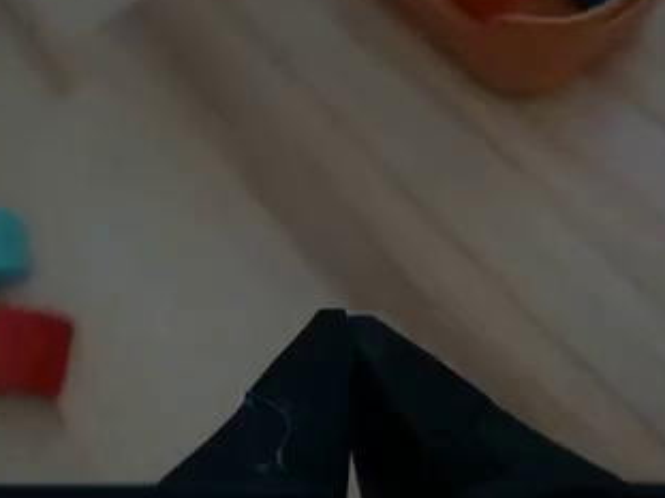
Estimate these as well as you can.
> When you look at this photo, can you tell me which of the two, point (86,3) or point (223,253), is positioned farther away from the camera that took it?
point (86,3)
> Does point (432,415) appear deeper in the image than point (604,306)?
no
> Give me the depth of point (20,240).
roughly 11.5 inches
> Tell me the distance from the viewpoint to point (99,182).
roughly 12.0 inches
